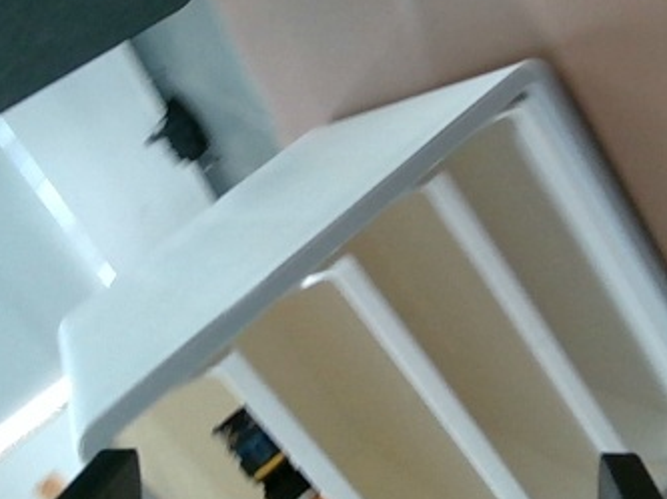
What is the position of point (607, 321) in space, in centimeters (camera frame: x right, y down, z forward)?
(17.4, 4.6, 48.0)

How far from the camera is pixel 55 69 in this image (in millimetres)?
2718

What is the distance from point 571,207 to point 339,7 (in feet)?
0.797

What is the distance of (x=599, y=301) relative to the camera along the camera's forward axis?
47.4 cm

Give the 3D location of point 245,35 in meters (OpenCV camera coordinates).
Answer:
(-0.084, -0.208, 0.754)

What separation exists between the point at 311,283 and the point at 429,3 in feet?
0.681

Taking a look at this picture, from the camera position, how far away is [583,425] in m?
0.440

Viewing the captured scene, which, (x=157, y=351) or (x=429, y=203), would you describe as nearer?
(x=157, y=351)

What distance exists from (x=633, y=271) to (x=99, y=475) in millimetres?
364

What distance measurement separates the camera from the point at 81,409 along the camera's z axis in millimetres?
357

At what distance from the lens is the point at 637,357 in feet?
1.581

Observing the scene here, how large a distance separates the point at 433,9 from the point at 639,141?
6.09 inches

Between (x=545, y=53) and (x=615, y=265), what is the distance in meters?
0.129

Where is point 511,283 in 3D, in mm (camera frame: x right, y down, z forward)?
(95, 18, 407)

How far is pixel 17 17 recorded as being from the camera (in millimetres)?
2601

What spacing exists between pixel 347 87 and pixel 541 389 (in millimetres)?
309

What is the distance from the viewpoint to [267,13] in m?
0.680

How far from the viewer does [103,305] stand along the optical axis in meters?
0.576

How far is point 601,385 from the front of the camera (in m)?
0.550
